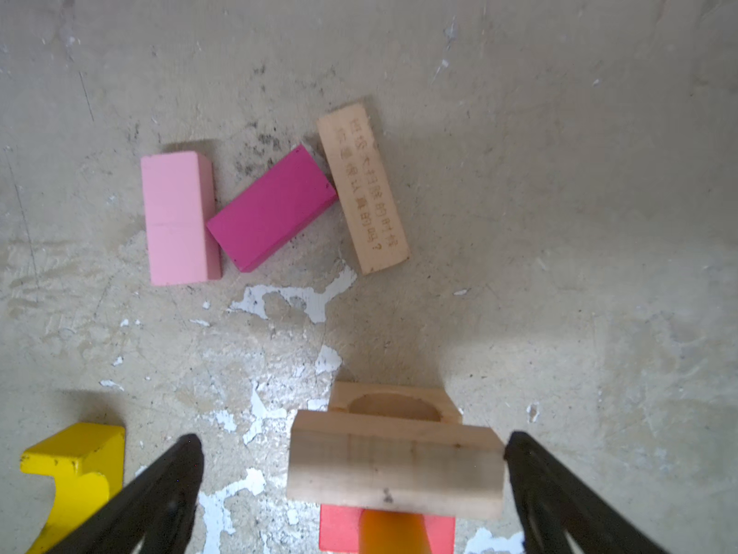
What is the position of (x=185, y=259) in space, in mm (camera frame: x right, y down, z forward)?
(-90, -8, 148)

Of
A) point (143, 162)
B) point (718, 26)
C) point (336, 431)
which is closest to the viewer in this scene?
point (336, 431)

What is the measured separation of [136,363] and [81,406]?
0.039 metres

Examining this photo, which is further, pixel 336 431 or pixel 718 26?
pixel 718 26

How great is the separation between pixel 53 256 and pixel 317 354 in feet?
0.502

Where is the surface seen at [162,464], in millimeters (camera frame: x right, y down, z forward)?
(-53, 45, 77)

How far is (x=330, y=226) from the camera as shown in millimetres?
165

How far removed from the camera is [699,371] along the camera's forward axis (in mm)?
171

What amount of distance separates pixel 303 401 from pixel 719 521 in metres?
0.226

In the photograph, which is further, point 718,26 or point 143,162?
point 718,26

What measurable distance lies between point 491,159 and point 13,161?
0.258 meters

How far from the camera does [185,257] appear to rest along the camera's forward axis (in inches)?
5.84

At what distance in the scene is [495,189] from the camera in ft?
0.544

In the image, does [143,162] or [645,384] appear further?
[645,384]

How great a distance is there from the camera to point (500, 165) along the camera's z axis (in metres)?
0.166

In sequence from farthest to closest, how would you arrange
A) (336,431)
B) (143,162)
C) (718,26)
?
(718,26) > (143,162) > (336,431)

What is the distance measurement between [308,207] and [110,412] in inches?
5.96

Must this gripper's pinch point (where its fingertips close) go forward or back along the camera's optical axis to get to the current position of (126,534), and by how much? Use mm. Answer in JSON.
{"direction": "back", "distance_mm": 31}

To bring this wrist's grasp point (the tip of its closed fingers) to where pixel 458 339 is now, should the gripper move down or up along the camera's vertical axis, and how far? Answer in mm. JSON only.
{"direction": "up", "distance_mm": 20}

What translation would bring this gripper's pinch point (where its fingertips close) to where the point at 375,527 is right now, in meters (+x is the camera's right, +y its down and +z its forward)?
(0.008, 0.043, 0.029)

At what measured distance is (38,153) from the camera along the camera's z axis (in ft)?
0.523

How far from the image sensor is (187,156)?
14.7cm

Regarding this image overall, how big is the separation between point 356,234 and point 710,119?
19.0cm

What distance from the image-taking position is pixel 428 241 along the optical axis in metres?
0.166

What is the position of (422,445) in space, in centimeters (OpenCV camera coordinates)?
(1.8, 5.5, 11.0)

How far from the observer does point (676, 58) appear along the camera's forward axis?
6.57 inches

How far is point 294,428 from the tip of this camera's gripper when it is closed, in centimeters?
2.6
